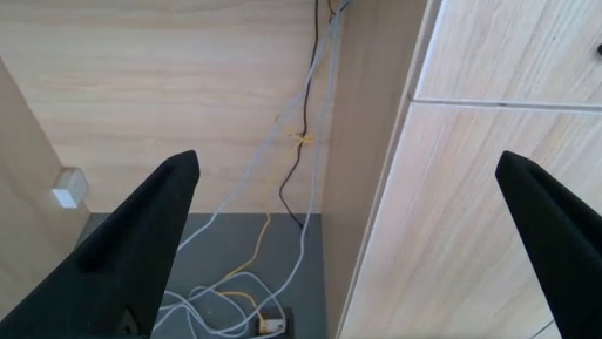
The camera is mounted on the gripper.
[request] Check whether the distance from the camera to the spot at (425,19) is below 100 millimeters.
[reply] no
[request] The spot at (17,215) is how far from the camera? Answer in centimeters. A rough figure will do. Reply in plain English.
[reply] The depth of the spot at (17,215) is 92 centimeters.
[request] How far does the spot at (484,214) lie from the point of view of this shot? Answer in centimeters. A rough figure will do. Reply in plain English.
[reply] The range from the camera to the spot at (484,214) is 50 centimeters.
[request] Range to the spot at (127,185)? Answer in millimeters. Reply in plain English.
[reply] The spot at (127,185) appears at a camera distance of 1147 millimeters.
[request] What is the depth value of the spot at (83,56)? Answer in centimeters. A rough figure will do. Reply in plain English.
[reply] Along the camera's viewing axis, the spot at (83,56) is 87 centimeters out.
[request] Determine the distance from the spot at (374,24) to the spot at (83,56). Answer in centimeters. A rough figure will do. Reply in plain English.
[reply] Measured point to point, the spot at (374,24) and the spot at (83,56) are 66 centimeters apart.
